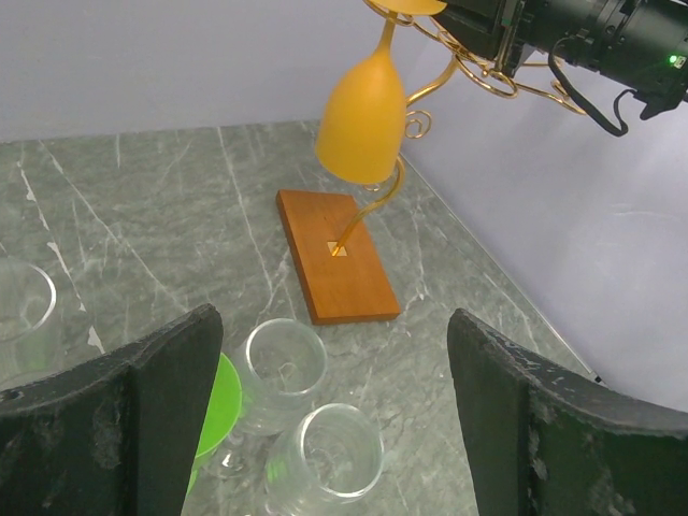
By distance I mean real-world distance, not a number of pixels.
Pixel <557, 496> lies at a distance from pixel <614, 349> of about 30.8 inches.
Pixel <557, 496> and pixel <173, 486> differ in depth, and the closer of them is pixel <557, 496>.
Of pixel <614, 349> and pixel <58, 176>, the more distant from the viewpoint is pixel <614, 349>.
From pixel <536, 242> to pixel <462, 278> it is 6.4 inches.
